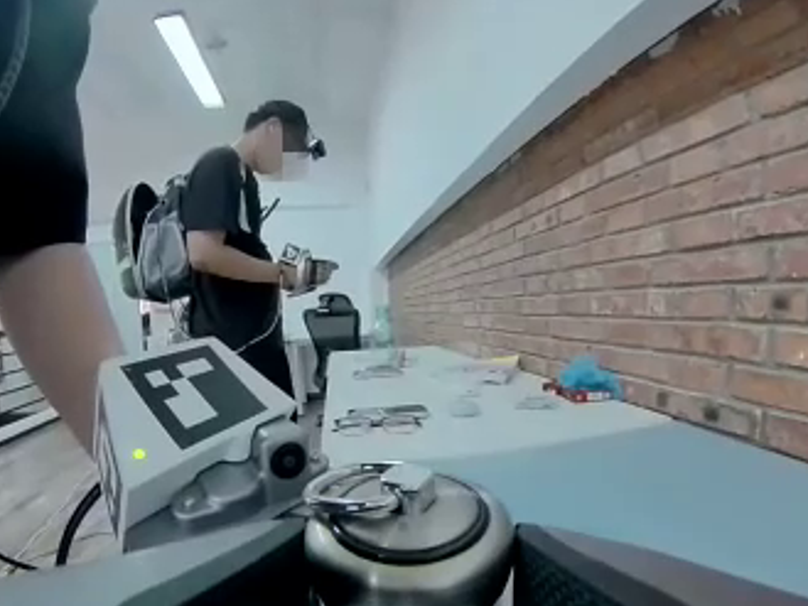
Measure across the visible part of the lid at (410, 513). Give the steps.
Physical size: about 3.9 cm
Opposite edges: (318, 513), (487, 513)
Apparent size = 487 - 318 = 169 px
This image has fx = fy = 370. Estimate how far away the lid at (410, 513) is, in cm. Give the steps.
Distance = focal length * physical size / apparent size = 370 * 3.9 / 169 = 8.5 cm
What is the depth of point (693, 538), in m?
0.27
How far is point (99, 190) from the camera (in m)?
2.96
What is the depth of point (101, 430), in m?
0.14
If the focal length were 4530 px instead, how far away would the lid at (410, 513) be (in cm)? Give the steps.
Distance = focal length * physical size / apparent size = 4530 * 3.9 / 169 = 104.5 cm
